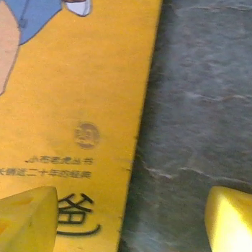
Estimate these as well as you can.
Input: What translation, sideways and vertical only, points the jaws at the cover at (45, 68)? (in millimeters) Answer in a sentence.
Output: The horizontal and vertical correction to target the cover at (45, 68) is 33 millimeters to the left and 36 millimeters up.
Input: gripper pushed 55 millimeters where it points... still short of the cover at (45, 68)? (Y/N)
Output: N
